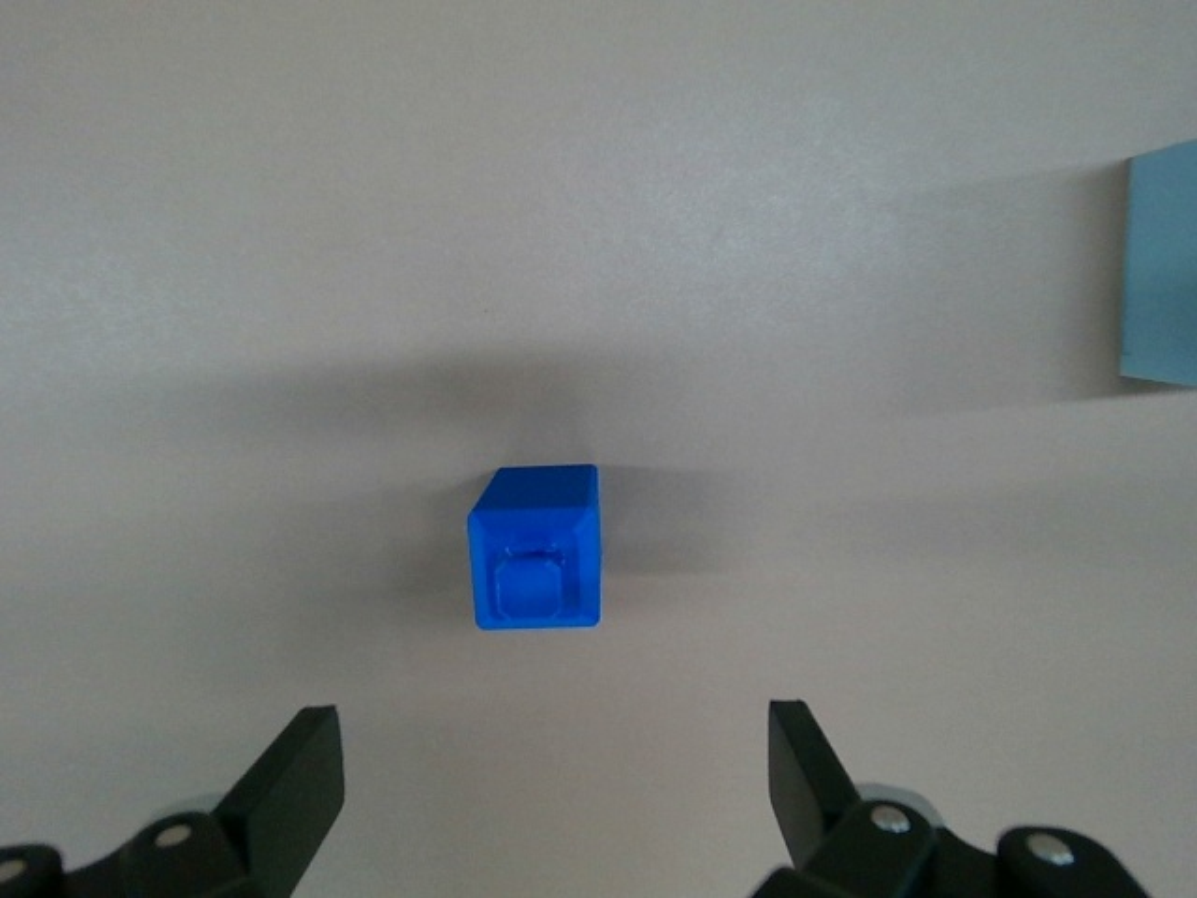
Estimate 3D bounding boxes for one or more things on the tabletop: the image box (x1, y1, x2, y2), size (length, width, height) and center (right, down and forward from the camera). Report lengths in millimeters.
- blue plastic cube: [468, 466, 600, 630]; [45, 44, 78]; [-22, 34, 287] mm

